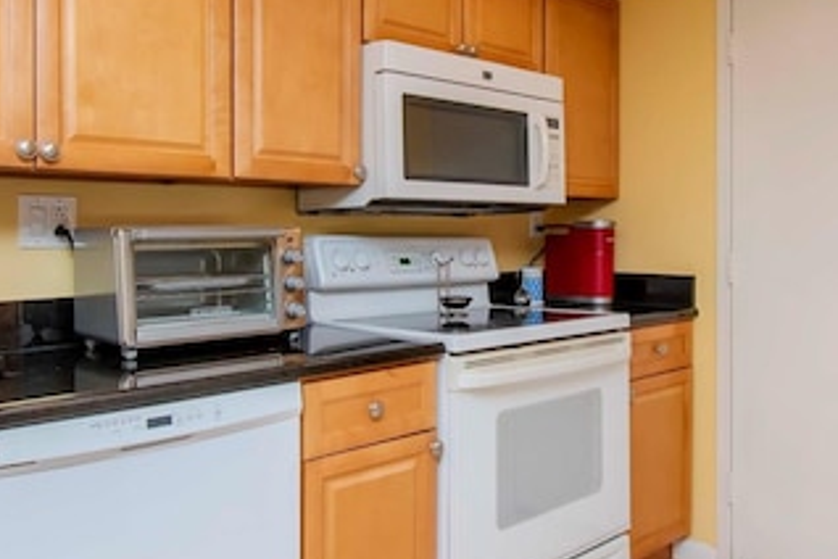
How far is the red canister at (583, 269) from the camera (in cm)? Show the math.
Opposite edges: (578, 220), (578, 306)
Physical span: about 31.6 cm
Span in the image = 306 - 220 = 86 px
Focal length: about 780 px
Distance = focal length * physical span / span in the image = 780 * 31.6 / 86 = 286.6 cm
